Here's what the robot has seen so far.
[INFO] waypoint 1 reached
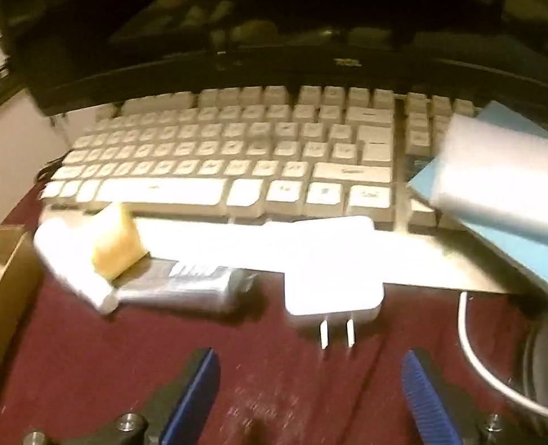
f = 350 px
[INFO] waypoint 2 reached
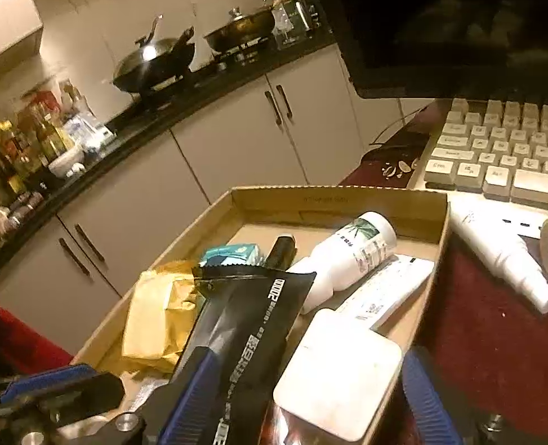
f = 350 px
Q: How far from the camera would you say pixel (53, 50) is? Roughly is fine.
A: 1014 mm
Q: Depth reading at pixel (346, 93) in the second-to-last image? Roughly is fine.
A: 254 mm
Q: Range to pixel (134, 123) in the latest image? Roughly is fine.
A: 1009 mm
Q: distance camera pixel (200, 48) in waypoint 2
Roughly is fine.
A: 1371 mm
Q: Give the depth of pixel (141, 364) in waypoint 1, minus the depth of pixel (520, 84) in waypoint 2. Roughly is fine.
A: -87 mm
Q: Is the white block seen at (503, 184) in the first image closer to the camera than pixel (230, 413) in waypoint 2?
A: no
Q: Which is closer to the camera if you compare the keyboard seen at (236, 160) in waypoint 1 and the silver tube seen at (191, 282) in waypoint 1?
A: the silver tube
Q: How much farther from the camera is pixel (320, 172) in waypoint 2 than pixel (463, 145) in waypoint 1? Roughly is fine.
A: 1151 mm
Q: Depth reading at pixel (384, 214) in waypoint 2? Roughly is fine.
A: 247 mm
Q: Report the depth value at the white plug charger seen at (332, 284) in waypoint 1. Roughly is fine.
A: 158 mm
